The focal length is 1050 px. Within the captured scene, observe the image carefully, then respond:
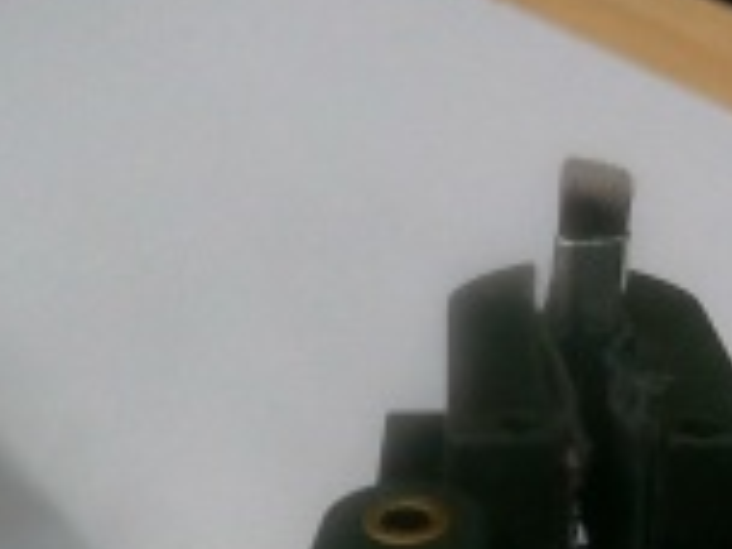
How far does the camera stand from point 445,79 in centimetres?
47.2

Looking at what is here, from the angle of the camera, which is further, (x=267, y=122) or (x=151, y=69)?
(x=151, y=69)

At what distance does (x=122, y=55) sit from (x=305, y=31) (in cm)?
8.6

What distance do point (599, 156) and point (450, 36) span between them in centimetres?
11.1

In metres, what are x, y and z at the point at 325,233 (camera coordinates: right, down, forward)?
(-0.015, -0.015, 0.408)

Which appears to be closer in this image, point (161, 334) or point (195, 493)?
point (195, 493)

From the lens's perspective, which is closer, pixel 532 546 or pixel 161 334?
pixel 532 546

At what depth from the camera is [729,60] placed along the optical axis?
499 mm

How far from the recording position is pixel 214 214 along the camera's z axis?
0.421m

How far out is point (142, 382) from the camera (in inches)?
14.30

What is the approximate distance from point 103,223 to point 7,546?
0.143 m

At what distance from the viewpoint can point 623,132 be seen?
0.434 m

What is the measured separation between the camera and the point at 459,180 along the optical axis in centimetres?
42.2

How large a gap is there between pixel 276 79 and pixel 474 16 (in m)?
0.102

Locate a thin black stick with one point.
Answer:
[589, 228]

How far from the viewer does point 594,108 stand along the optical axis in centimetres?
44.8

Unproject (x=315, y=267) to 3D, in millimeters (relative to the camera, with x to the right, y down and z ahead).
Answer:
(-18, -2, 395)

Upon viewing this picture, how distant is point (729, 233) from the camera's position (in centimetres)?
38.7
